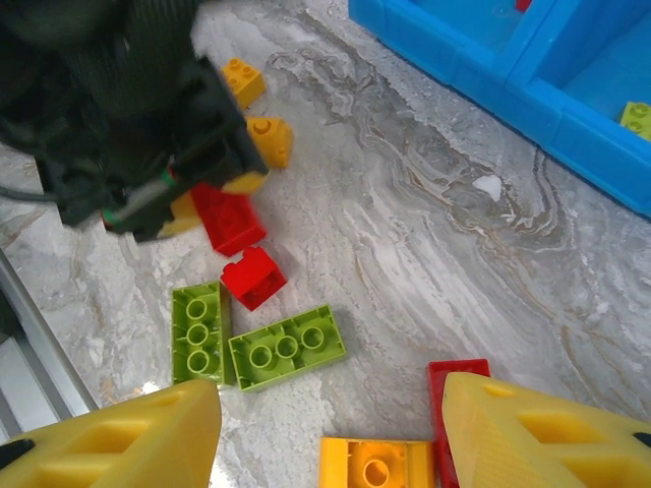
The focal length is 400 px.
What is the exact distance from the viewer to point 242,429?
23.5 cm

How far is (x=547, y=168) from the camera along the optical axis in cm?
28.3

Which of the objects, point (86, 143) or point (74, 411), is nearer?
point (86, 143)

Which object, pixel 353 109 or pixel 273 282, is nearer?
pixel 273 282

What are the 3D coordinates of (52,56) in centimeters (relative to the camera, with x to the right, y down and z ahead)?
(-8.5, -5.8, 12.1)

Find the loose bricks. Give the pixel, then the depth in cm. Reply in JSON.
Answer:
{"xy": [287, 348], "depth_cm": 23.7}

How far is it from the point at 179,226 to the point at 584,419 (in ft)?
0.69

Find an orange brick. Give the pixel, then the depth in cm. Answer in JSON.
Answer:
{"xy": [376, 466], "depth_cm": 20.3}

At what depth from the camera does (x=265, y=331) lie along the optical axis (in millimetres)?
238

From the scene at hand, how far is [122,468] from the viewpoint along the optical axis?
56 mm

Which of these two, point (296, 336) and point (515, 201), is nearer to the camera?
point (296, 336)

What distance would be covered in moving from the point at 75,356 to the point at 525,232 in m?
0.31

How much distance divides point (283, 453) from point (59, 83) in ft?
0.69

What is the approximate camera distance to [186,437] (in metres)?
0.07

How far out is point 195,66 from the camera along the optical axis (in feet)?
0.58

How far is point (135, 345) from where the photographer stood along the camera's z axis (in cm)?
26.3

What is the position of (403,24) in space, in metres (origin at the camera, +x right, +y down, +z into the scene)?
(0.056, -0.162, 0.291)

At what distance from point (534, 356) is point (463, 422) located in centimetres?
18.1

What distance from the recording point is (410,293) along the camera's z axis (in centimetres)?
25.7
